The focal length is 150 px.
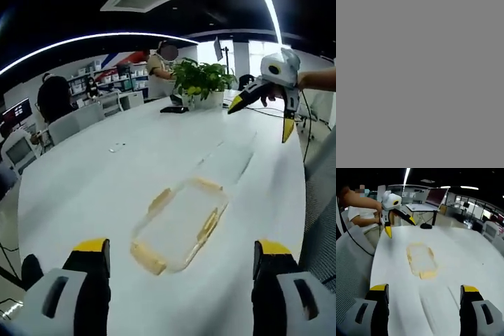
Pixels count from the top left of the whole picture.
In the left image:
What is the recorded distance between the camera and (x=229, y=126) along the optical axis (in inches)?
21.89

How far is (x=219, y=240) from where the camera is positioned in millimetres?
199

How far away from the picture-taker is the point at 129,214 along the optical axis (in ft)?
0.882

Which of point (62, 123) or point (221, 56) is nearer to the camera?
point (62, 123)

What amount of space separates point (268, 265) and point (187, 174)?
0.286 metres

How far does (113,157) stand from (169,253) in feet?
1.189

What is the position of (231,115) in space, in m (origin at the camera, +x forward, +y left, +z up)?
(0.694, -0.327, 0.283)

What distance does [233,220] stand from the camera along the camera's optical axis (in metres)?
0.223

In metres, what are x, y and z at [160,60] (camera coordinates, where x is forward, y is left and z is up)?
(1.401, 0.123, 1.268)

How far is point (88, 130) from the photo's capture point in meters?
0.853

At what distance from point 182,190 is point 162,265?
16.0 cm

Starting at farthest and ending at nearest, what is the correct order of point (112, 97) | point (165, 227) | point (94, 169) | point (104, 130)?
point (112, 97), point (104, 130), point (94, 169), point (165, 227)

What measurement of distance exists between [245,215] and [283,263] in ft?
0.603

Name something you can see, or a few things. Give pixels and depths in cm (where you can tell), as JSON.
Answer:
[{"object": "clear plastic food container", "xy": [180, 223]}, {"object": "potted plant", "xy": [200, 78], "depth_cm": 70.3}, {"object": "white table", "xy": [101, 181], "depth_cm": 36.8}, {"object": "dark phone", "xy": [173, 109], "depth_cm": 83.7}]

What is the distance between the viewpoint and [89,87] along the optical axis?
12.706 feet

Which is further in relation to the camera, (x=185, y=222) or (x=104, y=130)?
(x=104, y=130)

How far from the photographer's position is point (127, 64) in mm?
3760

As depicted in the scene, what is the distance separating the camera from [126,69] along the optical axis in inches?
150.05
